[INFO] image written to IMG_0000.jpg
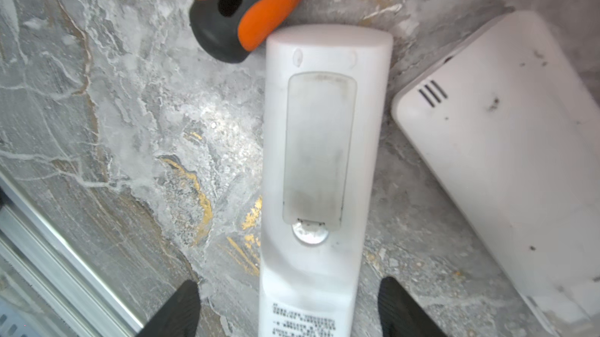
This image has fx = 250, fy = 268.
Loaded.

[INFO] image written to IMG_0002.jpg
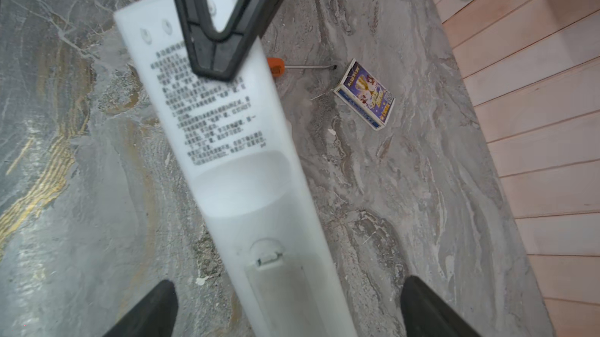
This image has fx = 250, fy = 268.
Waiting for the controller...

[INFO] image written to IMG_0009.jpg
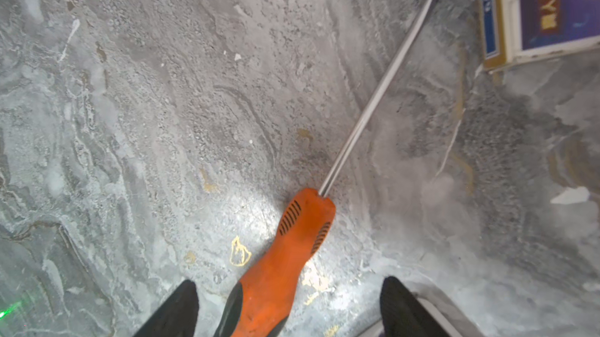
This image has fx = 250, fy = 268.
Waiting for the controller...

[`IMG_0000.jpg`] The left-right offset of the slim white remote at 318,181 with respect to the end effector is 0.6 inches right.
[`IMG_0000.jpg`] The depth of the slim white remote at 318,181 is 4.2 inches.
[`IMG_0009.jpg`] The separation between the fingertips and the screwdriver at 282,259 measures 0.9 inches.
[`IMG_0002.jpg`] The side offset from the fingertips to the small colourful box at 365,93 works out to 4.7 inches right.
